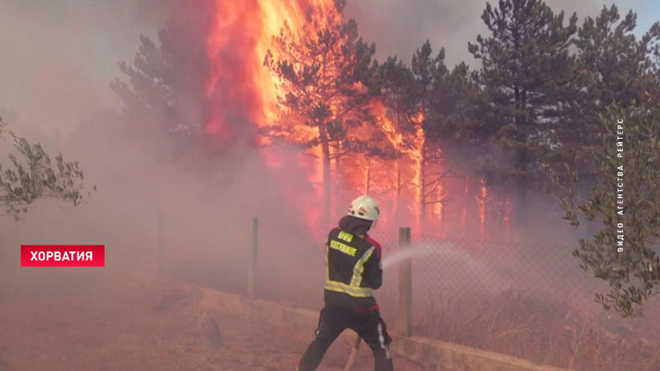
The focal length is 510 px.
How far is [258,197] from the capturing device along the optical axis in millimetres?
29000

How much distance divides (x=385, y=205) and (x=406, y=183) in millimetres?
13028

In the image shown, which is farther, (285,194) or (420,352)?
(285,194)

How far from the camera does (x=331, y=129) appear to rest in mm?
22312

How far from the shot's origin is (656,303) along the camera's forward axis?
7.78m

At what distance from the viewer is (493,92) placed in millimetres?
19750

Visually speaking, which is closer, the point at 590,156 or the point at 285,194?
the point at 590,156

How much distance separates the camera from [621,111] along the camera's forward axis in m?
3.36

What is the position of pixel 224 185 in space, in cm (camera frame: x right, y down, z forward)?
(-587, 2, 2853)

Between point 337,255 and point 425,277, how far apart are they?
6.53 meters

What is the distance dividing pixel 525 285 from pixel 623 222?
766 cm

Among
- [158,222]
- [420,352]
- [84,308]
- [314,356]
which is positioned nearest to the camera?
[314,356]

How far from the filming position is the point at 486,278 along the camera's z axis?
11281 mm

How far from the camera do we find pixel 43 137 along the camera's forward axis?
99.4 ft

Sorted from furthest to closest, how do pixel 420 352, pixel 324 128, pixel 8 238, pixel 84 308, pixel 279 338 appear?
pixel 324 128 > pixel 8 238 > pixel 84 308 > pixel 279 338 > pixel 420 352

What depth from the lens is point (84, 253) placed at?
14.5m

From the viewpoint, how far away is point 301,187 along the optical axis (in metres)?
30.0

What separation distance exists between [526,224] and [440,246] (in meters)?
7.53

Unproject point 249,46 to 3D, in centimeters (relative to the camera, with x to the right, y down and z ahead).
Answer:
(-421, -730, 2677)

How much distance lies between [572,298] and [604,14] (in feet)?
53.5

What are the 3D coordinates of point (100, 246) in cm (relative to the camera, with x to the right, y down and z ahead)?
(-726, 194, 1620)

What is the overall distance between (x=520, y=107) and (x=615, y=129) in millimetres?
17277

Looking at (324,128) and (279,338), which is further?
(324,128)
